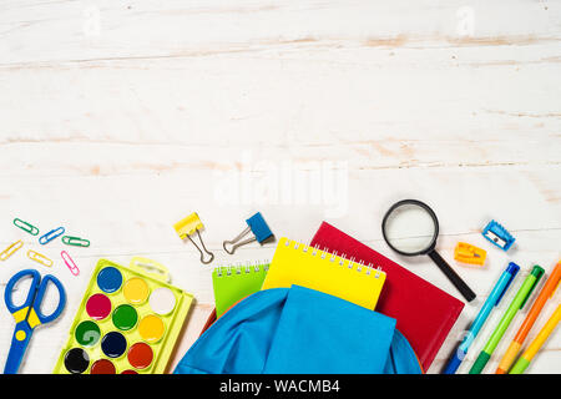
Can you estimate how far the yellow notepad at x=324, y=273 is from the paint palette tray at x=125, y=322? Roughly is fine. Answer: 19 centimetres.
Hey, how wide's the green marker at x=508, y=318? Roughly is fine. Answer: 1 centimetre.
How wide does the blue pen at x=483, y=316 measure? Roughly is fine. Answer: 1 centimetre.
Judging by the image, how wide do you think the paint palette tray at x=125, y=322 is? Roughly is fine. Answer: 11 centimetres.
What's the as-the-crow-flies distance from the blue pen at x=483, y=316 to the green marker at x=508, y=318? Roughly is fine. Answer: 2 centimetres.
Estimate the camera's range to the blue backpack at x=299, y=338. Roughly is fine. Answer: 68 centimetres.
